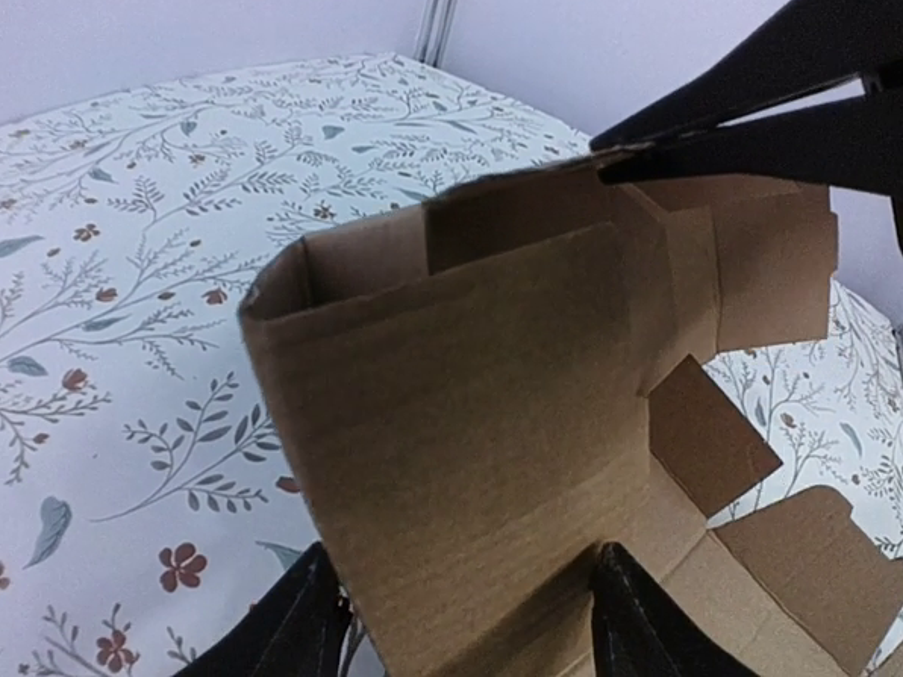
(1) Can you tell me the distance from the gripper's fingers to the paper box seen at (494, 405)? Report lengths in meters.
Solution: 0.045 meters
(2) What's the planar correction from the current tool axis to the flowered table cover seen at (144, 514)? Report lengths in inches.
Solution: left 4.2 inches / down 1.4 inches
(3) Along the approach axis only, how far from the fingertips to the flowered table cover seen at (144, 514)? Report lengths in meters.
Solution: 0.035 meters
